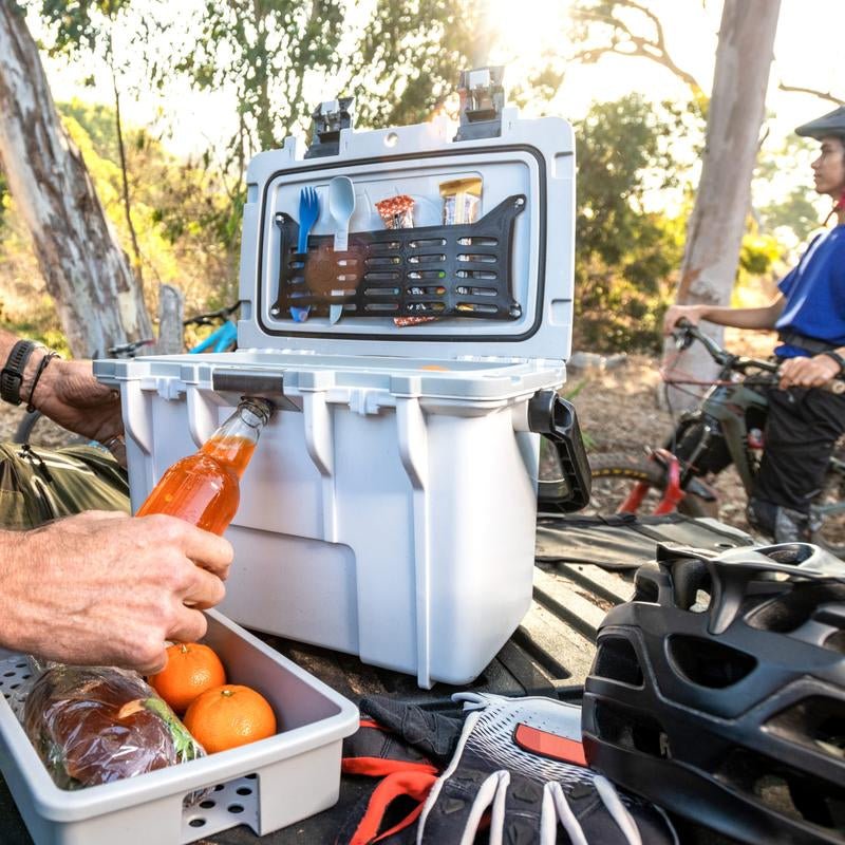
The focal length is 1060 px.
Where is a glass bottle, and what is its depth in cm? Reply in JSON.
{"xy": [211, 472], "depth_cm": 96.5}
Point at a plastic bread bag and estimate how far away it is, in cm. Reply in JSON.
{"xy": [101, 726], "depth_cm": 82.5}
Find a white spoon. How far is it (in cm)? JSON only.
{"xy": [341, 225], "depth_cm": 125.1}
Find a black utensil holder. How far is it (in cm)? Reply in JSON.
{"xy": [405, 270], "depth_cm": 122.6}
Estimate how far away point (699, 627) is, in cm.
80.2
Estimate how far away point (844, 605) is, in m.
0.759
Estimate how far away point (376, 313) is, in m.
1.256
